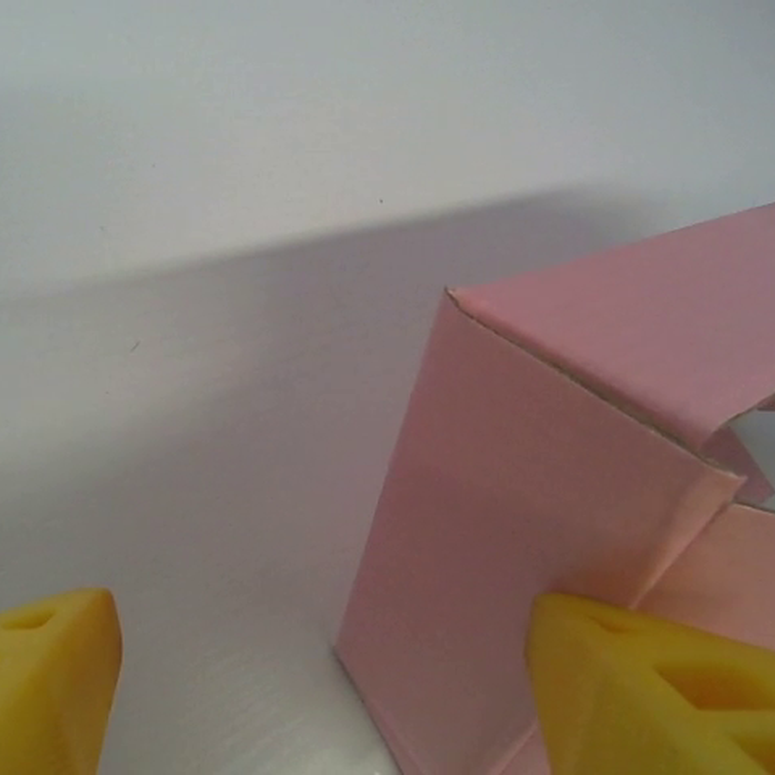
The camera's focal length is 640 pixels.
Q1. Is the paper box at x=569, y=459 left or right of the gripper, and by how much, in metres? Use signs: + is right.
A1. +0.030

